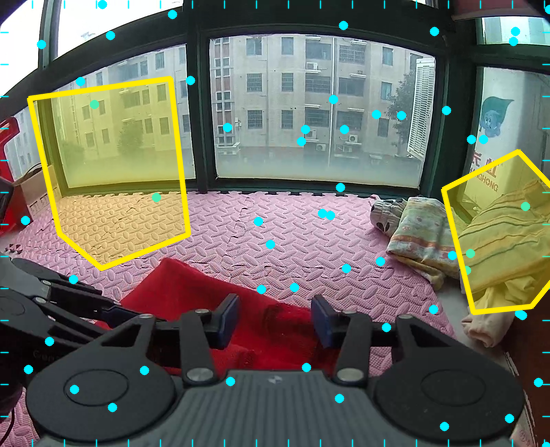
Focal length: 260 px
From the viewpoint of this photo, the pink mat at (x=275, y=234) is 446 mm away.
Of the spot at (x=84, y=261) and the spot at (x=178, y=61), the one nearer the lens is the spot at (x=84, y=261).
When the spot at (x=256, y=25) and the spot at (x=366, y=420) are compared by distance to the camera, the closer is the spot at (x=366, y=420).
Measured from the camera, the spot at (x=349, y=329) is 82 mm away.
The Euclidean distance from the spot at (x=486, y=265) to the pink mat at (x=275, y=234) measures 348 mm.
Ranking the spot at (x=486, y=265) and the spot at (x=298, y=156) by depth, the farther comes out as the spot at (x=298, y=156).
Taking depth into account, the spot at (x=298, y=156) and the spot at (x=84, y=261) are 534 mm apart.
